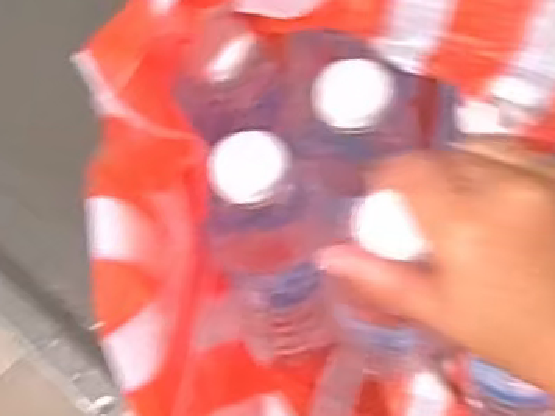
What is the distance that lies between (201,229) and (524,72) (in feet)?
0.53

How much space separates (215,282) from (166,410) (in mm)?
69

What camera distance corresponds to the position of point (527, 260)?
1.131 ft

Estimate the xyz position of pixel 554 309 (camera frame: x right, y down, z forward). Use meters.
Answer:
(0.098, 0.036, 0.346)

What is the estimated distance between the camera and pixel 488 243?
1.131ft

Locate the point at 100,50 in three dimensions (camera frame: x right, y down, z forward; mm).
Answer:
(-74, -66, 419)

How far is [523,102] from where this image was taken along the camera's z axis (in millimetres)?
423

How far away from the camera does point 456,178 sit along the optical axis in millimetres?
356

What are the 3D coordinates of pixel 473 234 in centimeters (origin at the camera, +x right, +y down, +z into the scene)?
(6.9, 0.9, 34.7)

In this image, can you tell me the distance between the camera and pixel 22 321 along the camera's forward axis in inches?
24.31

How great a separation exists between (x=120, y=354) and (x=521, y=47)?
0.22 meters

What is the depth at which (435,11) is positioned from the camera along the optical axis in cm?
43.7

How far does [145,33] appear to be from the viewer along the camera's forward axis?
41.8cm

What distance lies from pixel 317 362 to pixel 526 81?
23.9cm

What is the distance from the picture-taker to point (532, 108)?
1.380 feet

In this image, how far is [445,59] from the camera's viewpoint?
45.0 cm
